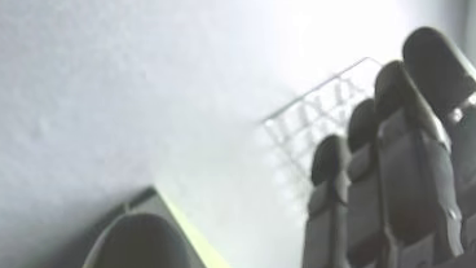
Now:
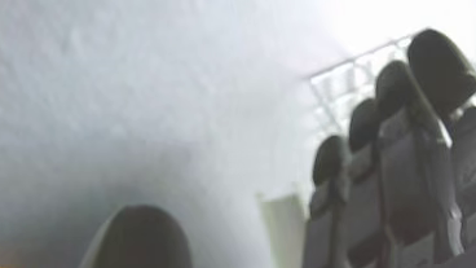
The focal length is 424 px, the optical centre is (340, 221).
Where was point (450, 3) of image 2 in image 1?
[382, 32]
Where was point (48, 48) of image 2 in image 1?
[21, 138]
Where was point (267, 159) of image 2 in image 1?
[240, 199]
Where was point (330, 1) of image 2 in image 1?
[269, 52]
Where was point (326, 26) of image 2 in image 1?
[270, 74]
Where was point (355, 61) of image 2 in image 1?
[303, 99]
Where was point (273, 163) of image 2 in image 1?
[247, 201]
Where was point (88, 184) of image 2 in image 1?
[76, 250]
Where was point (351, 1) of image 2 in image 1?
[288, 49]
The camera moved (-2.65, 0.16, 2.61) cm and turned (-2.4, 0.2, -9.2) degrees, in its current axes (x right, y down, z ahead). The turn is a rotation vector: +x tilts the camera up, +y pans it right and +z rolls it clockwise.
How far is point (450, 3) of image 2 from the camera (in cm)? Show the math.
Same point in image 1: (382, 32)
Lens distortion: small
With the camera's turn undone = (382, 32) rotated by (2.4, -0.2, 9.2) degrees = (413, 20)
Parallax in x = 413 − 450 = -37 px
Pixels from centre = 413 − 340 = 73 px
Depth = (focal length × move right − pixels from centre × move ahead) / parallax = (424 × (-2.65) − 73 × 2.61) / (-37) = (-1123.6 − 190.53) / (-37) = -1314.13 / (-37) = 35.5 cm
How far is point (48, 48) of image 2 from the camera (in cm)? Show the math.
Same point in image 1: (21, 138)
Lens distortion: small
With the camera's turn undone = (21, 138) rotated by (2.4, -0.2, 9.2) degrees = (34, 68)
Parallax in y = 68 − 48 = 20 px
Pixels from centre = 68 − 221 = -153 px
Depth = (focal length × move down − pixels from centre × move ahead) / parallax = (424 × 0.16 − (-153) × 2.61) / 20 = (67.84 − (-399.33)) / 20 = 467.17 / 20 = 23.4 cm
